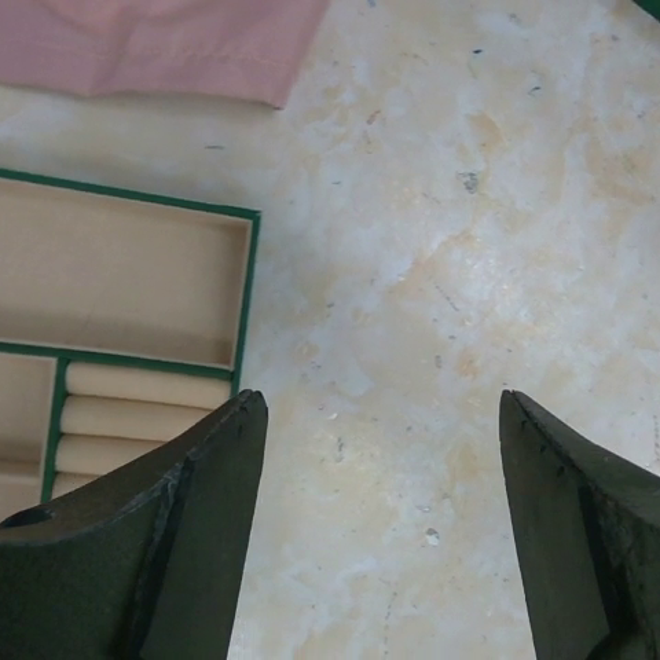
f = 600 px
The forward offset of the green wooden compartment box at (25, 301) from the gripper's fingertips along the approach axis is 83 mm.
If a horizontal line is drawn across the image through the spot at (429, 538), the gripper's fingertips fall above it.
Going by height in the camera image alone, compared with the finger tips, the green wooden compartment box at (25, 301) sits higher.
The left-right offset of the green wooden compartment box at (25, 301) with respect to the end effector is 146 mm left.
